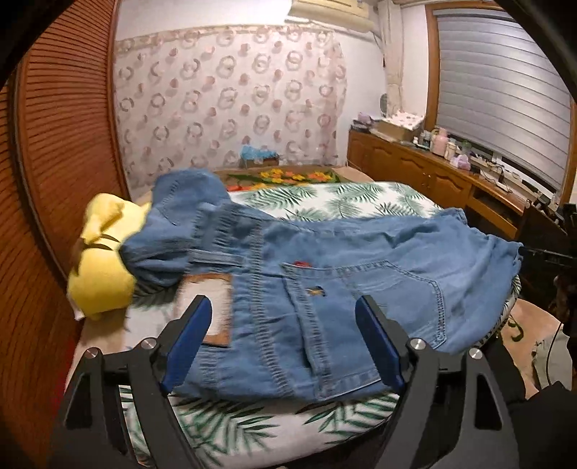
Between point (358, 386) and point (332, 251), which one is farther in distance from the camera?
point (332, 251)

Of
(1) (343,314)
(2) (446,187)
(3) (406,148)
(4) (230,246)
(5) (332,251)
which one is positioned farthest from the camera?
(3) (406,148)

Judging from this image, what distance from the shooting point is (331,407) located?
5.44 inches

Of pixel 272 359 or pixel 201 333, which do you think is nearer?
pixel 201 333

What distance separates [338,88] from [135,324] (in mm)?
2265

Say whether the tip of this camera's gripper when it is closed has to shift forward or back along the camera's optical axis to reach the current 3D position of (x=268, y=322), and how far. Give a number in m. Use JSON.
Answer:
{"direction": "forward", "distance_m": 0.050}

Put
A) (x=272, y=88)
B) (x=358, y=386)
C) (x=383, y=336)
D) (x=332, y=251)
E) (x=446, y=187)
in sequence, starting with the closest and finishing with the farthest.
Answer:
(x=383, y=336) < (x=358, y=386) < (x=332, y=251) < (x=446, y=187) < (x=272, y=88)

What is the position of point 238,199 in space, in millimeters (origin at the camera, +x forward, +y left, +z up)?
(432, 87, 86)

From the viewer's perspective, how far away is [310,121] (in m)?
1.841

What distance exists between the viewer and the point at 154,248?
0.215m

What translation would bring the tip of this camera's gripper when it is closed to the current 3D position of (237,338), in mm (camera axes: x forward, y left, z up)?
(32, 35, -41)

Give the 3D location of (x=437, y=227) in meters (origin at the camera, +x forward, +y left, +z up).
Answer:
(0.342, -0.288, 0.029)

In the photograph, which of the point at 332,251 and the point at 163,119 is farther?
the point at 163,119

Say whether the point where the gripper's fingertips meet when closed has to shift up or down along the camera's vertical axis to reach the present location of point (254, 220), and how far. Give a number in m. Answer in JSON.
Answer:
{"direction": "up", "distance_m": 0.058}

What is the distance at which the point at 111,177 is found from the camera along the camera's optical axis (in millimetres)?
790

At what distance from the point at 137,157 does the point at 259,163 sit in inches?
43.85

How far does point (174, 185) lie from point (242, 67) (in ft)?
5.710

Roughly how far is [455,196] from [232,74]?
1.909 m

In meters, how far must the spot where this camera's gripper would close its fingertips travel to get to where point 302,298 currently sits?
0.080

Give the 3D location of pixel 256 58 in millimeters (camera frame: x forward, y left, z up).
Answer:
(1404, 215, 1557)

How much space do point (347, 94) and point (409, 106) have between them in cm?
62.1

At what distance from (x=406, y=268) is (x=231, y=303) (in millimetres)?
213

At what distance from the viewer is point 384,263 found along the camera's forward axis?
0.259 m

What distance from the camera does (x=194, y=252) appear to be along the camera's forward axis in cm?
20.4

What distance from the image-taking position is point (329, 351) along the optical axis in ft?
0.548

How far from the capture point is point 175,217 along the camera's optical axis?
0.300m

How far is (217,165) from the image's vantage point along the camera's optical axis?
1.863 meters
